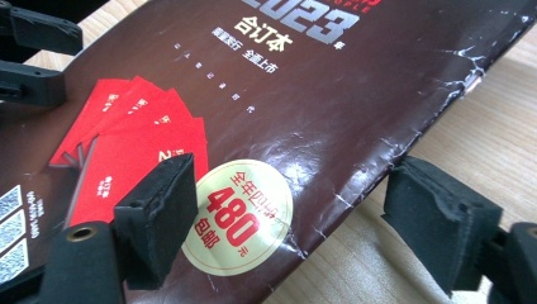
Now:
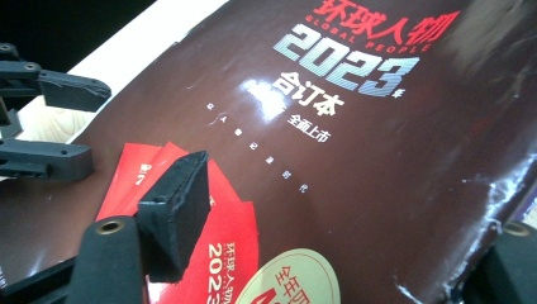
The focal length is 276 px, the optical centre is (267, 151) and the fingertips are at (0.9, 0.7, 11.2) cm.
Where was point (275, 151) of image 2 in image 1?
[228, 79]
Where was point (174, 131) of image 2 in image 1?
[142, 67]
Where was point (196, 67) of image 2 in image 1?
[170, 16]
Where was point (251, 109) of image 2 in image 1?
[212, 47]
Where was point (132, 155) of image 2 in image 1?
[103, 88]
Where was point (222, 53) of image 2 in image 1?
[194, 4]
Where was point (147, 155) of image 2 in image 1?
[116, 87]
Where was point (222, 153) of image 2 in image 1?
[182, 82]
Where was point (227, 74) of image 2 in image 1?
[195, 20]
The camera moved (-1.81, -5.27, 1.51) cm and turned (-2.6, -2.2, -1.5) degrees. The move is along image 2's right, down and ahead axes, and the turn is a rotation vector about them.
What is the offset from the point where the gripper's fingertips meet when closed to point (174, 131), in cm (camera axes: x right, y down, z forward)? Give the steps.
Same point in image 1: (142, 67)
Lens distortion: small
With the camera's turn undone = (142, 67) rotated by (2.6, 2.2, 1.5) degrees = (155, 51)
Shift in y = 51 - 131 = -80 px
Pixels from centre = 51 - 151 = -100 px
Depth = (focal length × move down - pixels from centre × move ahead) / shift = (276 × (-5.27) - (-100) × 1.51) / (-80) = (-1454.52 - (-151)) / (-80) = -1303.52 / (-80) = 16.3 cm
Right of the camera = (x - centre x) × depth / focal length = (174 - 267) × 16.3 / 276 = -5.5 cm
Down from the camera = (y - centre y) × depth / focal length = (131 - 151) × 16.3 / 276 = -1.2 cm
Offset = (right, down, depth) - fingertips = (-5.5, -1.2, 16.3) - (0.9, 0.7, 11.2) = (-6.4, -1.9, 5.1) cm
Between the fingers? no
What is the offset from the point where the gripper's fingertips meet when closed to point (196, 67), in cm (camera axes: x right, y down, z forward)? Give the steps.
Same point in image 1: (170, 16)
Lens distortion: small
With the camera's turn undone = (170, 16) rotated by (2.6, 2.2, 1.5) degrees = (183, 0)
Shift in y = 0 - 67 = -67 px
Pixels from centre = 0 - 151 = -151 px
Depth = (focal length × move down - pixels from centre × move ahead) / shift = (276 × (-5.27) - (-151) × 1.51) / (-67) = (-1454.52 - (-228.01)) / (-67) = -1226.51 / (-67) = 18.3 cm
Right of the camera = (x - centre x) × depth / focal length = (196 - 267) × 18.3 / 276 = -4.7 cm
Down from the camera = (y - centre y) × depth / focal length = (67 - 151) × 18.3 / 276 = -5.6 cm
Offset = (right, down, depth) - fingertips = (-4.7, -5.6, 18.3) - (0.9, 0.7, 11.2) = (-5.6, -6.3, 7.1) cm
Between the fingers? no
